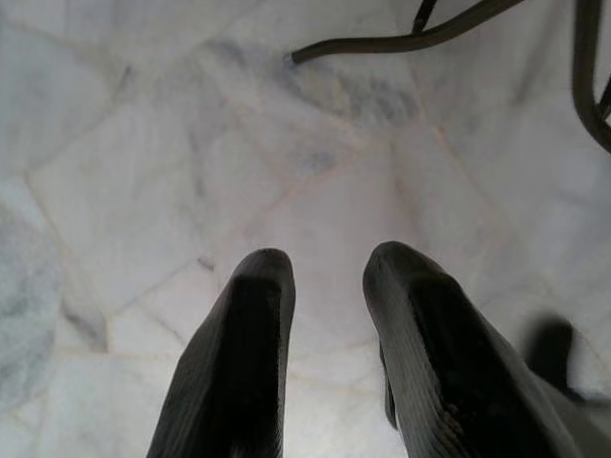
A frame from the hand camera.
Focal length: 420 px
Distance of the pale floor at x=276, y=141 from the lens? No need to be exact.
about 71 cm
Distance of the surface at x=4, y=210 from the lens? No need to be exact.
about 78 cm
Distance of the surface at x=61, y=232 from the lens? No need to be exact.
about 75 cm
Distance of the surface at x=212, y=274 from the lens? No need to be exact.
about 69 cm
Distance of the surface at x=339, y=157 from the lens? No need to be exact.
about 69 cm
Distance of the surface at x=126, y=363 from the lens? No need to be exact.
about 69 cm
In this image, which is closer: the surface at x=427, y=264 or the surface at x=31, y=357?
the surface at x=427, y=264
